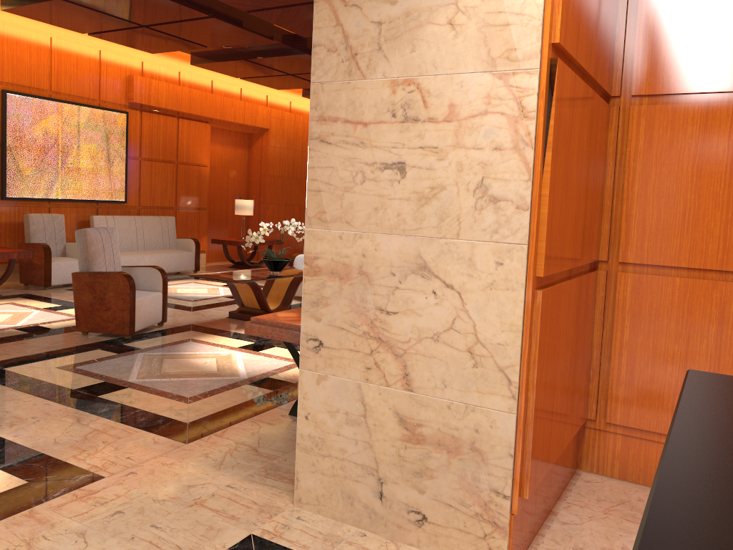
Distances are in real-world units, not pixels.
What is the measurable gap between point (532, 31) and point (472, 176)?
524 mm

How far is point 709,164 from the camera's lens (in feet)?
9.45

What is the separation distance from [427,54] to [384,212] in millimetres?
609

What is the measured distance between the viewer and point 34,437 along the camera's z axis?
132 inches

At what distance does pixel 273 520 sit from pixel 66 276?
688 cm

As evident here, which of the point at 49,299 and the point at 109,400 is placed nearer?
the point at 109,400

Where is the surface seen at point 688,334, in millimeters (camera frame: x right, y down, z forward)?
(1499, 396, 2949)

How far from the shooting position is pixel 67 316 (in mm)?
6592

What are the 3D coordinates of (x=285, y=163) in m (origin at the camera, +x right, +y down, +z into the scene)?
(-1.73, -1.83, 13.53)

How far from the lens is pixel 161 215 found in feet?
35.8

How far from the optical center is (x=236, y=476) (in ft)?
9.84

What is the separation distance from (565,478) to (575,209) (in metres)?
1.34

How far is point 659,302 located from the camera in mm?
3005

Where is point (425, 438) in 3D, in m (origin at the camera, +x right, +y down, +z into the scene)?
(0.22, 0.72, 2.41)

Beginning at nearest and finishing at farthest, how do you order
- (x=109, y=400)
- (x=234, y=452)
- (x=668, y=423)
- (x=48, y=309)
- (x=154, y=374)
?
(x=668, y=423) → (x=234, y=452) → (x=109, y=400) → (x=154, y=374) → (x=48, y=309)

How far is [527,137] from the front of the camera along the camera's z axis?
7.12 ft

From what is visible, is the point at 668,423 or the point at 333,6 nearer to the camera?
the point at 333,6

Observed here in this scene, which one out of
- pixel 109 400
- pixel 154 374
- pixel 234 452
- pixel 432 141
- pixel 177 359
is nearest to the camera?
pixel 432 141

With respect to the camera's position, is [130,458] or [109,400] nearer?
[130,458]

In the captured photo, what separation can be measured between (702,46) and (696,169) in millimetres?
555

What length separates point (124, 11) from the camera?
22.8ft

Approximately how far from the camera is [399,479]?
2473 mm

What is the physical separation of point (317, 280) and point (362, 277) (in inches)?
8.6
